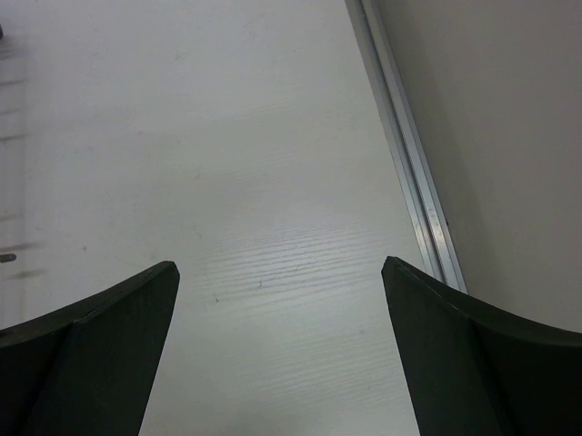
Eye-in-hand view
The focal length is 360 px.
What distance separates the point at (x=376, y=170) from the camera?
12.9 in.

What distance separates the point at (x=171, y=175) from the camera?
12.7 in.

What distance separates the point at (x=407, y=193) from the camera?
12.9 in.

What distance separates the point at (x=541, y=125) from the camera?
9.4 in.

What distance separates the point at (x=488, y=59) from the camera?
10.7 in.

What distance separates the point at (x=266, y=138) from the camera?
13.2 in.

